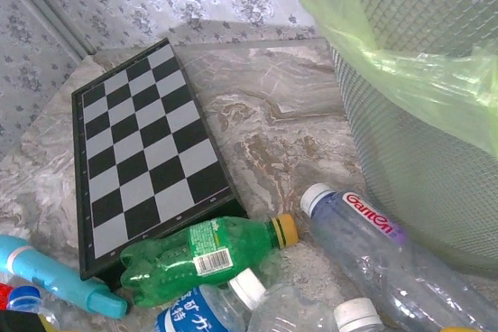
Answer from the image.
1. Which side of the white cap at pixel column 356, row 313, right or left from the camera's view, is farther from the labelled green bottle at pixel column 209, row 252 for a hand to reach in?
A. right
B. left
A.
2. Is the pixel column number of the checkered board at pixel column 152, row 173 higher than that of the image's centre column?
A. no
B. yes
A.
3. If the white cap at pixel column 356, row 313 were laid flat and centered on top of the labelled green bottle at pixel column 209, row 252, would it overhang the edges?
A. no
B. yes
A.
4. If a tool sweeps the labelled green bottle at pixel column 209, row 252 rightward in the camera image, does the labelled green bottle at pixel column 209, row 252 get closer to the white cap at pixel column 356, row 313?
A. yes
B. no
A.
5. Held at the same distance in front of a wrist camera, which would block more of the view, the white cap at pixel column 356, row 313 or the labelled green bottle at pixel column 209, row 252?
A. the white cap
B. the labelled green bottle
B.
